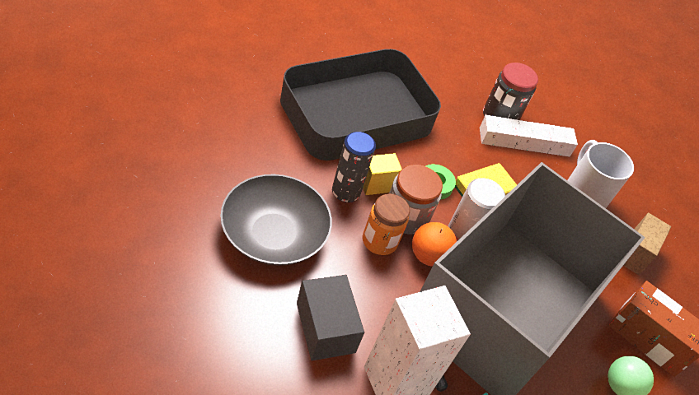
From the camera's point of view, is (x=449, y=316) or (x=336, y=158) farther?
(x=336, y=158)

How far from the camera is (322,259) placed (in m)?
1.200

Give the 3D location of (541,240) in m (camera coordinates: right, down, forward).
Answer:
(0.341, 0.077, 1.281)

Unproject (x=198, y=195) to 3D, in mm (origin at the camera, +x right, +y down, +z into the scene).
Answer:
(-258, -4, 1233)

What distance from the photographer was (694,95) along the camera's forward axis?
1.676 metres

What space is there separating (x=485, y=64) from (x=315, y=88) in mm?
409

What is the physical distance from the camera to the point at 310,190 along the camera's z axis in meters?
1.234

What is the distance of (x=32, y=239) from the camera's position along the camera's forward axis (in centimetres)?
112.2

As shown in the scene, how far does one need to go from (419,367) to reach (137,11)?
97.4 cm

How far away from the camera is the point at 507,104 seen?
142.5cm

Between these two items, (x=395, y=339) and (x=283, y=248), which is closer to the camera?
(x=395, y=339)

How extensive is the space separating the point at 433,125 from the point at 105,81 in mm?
637

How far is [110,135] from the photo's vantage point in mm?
1279

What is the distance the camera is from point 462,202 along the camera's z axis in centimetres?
121.4

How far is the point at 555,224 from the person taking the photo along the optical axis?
4.069 feet

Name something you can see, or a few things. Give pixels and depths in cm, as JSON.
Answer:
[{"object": "box", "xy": [527, 136], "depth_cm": 142.4}, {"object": "bin", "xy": [358, 101], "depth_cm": 144.6}, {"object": "jar", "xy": [511, 91], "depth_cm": 140.1}]

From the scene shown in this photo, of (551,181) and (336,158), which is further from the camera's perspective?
(336,158)

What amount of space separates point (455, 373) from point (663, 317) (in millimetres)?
350
